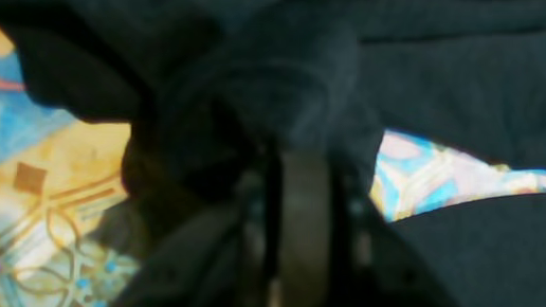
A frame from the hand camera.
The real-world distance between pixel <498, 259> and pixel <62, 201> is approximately 14 centimetres.
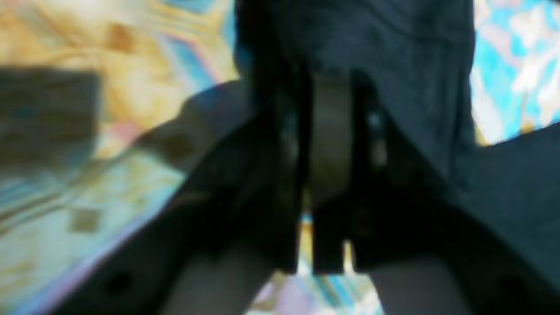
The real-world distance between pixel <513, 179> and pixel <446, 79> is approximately 6 centimetres.
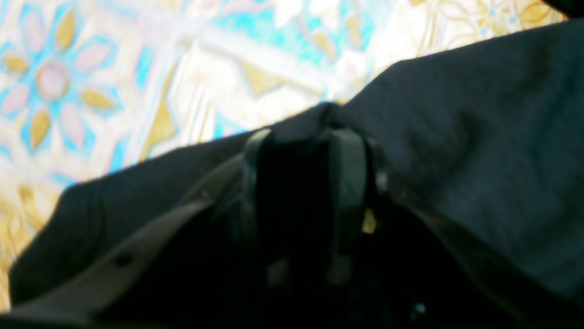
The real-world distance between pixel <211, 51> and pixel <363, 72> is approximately 7 centimetres.
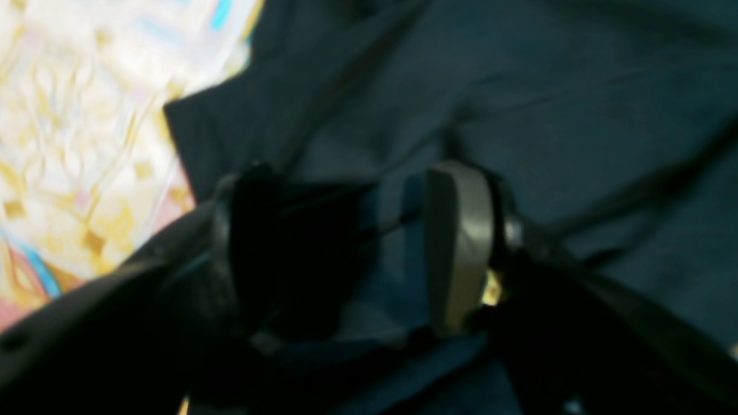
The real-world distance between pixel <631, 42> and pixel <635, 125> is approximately 3 centimetres.
